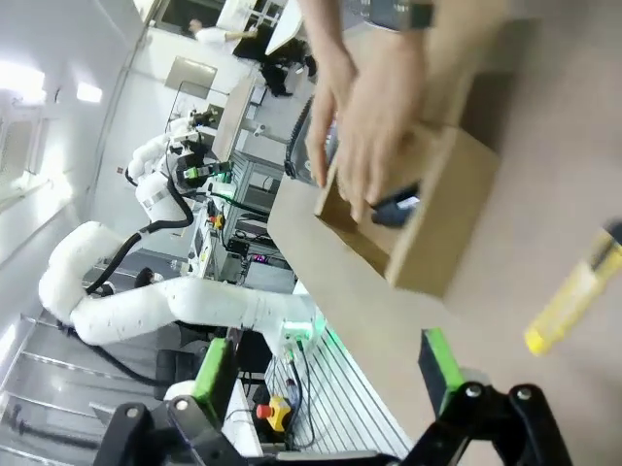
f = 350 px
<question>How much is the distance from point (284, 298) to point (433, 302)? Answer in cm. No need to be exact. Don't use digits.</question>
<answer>Fifty-seven centimetres</answer>
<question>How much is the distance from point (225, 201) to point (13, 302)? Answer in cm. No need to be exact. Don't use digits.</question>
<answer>Two hundred sixty-four centimetres</answer>
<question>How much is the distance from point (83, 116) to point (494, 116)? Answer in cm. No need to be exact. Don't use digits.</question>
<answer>Four hundred seventy-six centimetres</answer>
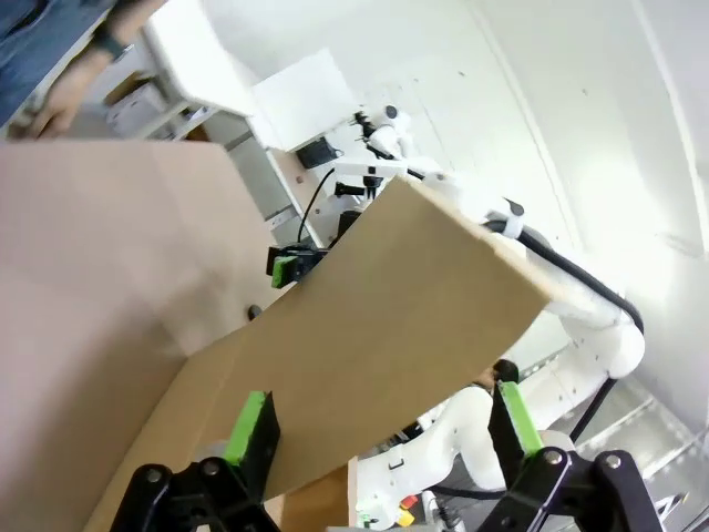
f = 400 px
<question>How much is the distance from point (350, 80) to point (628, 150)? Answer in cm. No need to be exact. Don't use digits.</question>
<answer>Two hundred eight centimetres</answer>
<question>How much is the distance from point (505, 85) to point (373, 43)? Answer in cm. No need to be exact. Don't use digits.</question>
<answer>One hundred twelve centimetres</answer>
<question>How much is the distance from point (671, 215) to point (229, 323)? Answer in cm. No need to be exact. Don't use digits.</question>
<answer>Two hundred fifty-one centimetres</answer>
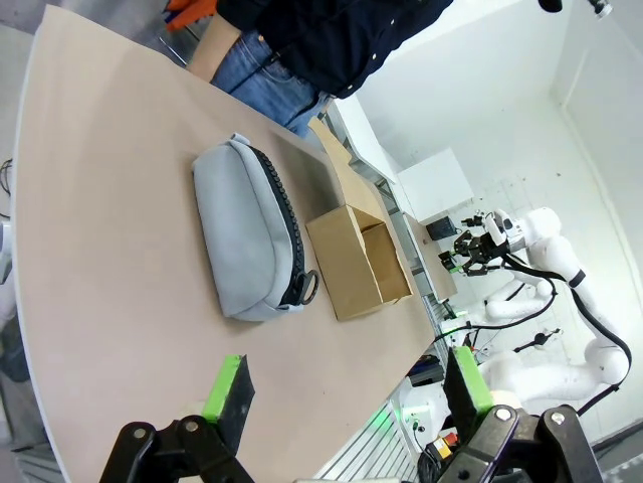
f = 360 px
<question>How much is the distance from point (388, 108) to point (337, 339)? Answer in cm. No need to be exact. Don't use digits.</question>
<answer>Two hundred twenty-seven centimetres</answer>
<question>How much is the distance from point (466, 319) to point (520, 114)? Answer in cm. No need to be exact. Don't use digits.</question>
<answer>Two hundred thirty-three centimetres</answer>
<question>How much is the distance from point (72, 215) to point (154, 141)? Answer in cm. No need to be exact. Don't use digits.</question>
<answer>Sixteen centimetres</answer>
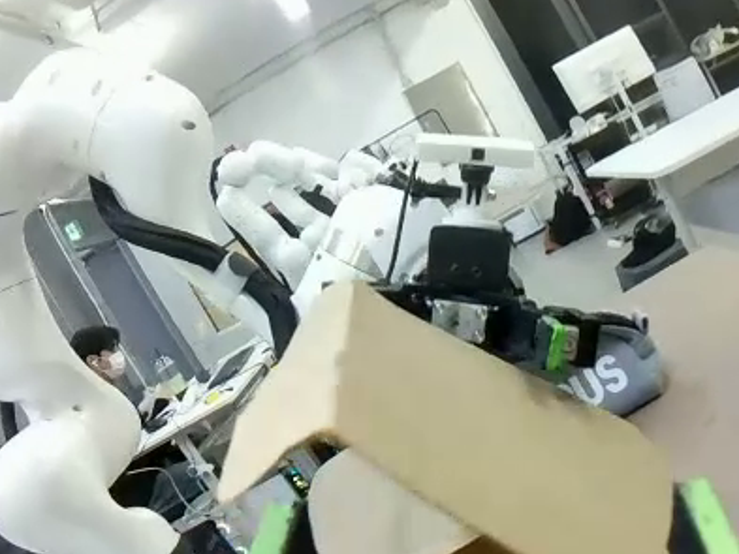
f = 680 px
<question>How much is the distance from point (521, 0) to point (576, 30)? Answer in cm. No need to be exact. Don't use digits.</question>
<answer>Fifty-six centimetres</answer>
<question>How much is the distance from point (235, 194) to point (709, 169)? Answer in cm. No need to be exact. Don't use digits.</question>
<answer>One hundred forty-one centimetres</answer>
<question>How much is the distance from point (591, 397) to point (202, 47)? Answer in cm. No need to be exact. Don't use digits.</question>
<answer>Four hundred forty-five centimetres</answer>
